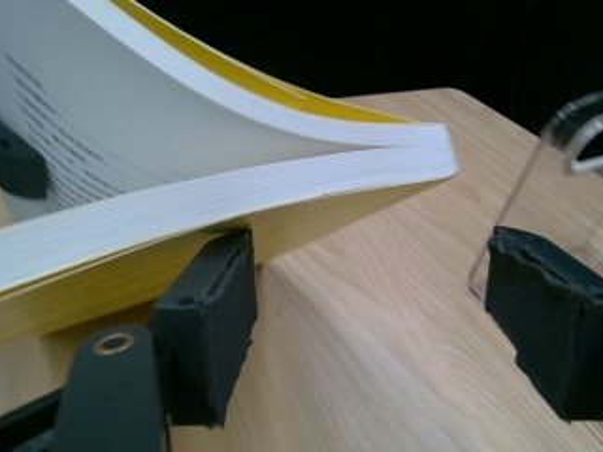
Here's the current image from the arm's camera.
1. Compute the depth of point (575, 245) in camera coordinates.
326 millimeters
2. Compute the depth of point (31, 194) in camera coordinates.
154 millimeters
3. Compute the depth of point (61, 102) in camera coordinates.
128 millimeters
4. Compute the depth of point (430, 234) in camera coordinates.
342 millimeters
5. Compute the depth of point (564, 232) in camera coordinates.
297 millimeters
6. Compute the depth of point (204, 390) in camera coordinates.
68 millimeters
